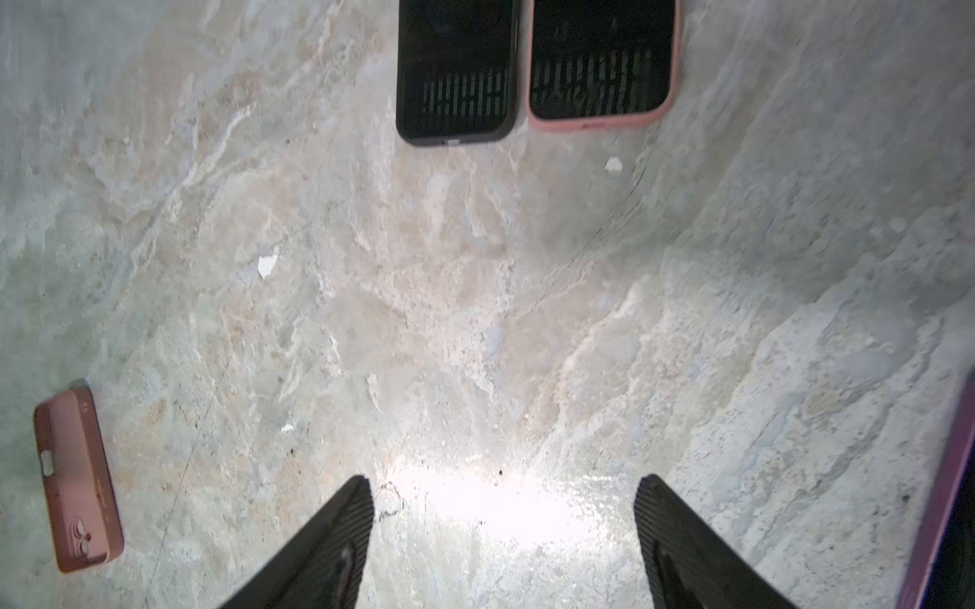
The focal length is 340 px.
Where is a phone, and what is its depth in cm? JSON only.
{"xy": [604, 56], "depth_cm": 17.3}
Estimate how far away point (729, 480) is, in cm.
16.8
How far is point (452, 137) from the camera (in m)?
0.201
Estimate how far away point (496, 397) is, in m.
0.202
